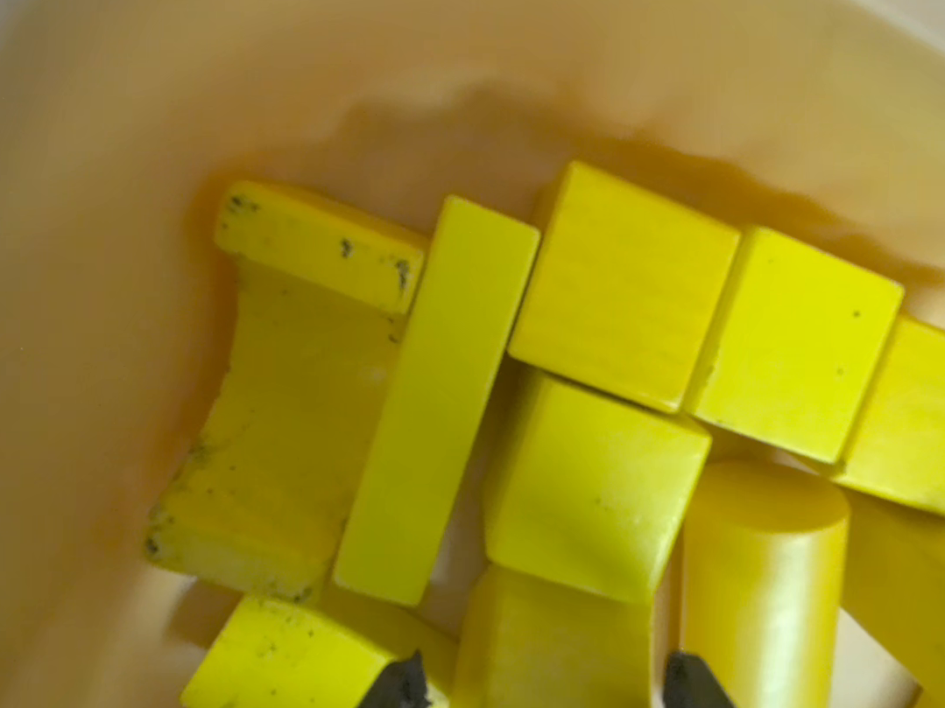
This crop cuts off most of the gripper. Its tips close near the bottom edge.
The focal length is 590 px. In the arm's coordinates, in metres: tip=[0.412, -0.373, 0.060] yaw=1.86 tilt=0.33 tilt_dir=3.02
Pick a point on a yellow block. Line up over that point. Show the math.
Yellow block: pixel (549, 680)
Where the gripper would land: (532, 694)
Gap right in the image ≈ 0.003 m
Gap up in the image ≈ 0.002 m
Image right, in the arm's axes = (cos(yaw), sin(yaw)) = (cos(1.86), sin(1.86)) = (-0.285, 0.958)
Image up, in the arm's axes = (-sin(yaw), cos(yaw)) = (-0.958, -0.285)
Move = gap right × image right + gap up × image up = 0.003 × (-0.285, 0.958) + 0.002 × (-0.958, -0.285) = (-0.003, 0.002) m
Goal = tip + move = (0.412, -0.373) + (-0.003, 0.002) = (0.409, -0.371) m
Length of the move = √((-0.003)² + 0.002²) = 0.004 m
Already lined up (within 0.02 m)? 0.004 < 0.02, so yes
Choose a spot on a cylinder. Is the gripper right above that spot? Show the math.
Cylinder: pixel (762, 588)
Where the gripper would land: (532, 694)
Gap right in the image ≈ 0.042 m
Gap up in the image ≈ 0.011 m
Image right, in the arm's axes = (cos(yaw), sin(yaw)) = (cos(1.86), sin(1.86)) = (-0.285, 0.958)
Image up, in the arm's axes = (-sin(yaw), cos(yaw)) = (-0.958, -0.285)
Move = gap right × image right + gap up × image up = 0.042 × (-0.285, 0.958) + 0.011 × (-0.958, -0.285) = (-0.023, 0.037) m
Goal = tip + move = (0.412, -0.373) + (-0.023, 0.037) = (0.389, -0.336) m
Length of the move = √((-0.023)² + 0.037²) = 0.044 m
Lined up (within 0.02 m)? 0.044 ≥ 0.02, so no
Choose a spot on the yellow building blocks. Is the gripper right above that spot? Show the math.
Yellow building blocks: pixel (622, 288)
Where the gripper would land: (532, 694)
Gap right in the image ≈ 0.015 m
Gap up in the image ≈ 0.060 m
Image right, in the arm's axes = (cos(yaw), sin(yaw)) = (cos(1.86), sin(1.86)) = (-0.285, 0.958)
Image up, in the arm's axes = (-sin(yaw), cos(yaw)) = (-0.958, -0.285)
Move = gap right × image right + gap up × image up = 0.015 × (-0.285, 0.958) + 0.060 × (-0.958, -0.285) = (-0.062, -0.003) m
Goal = tip + move = (0.412, -0.373) + (-0.062, -0.003) = (0.350, -0.376) m
Length of the move = √((-0.062)² + (-0.003)²) = 0.062 m
Lined up (within 0.02 m)? 0.062 ≥ 0.02, so no
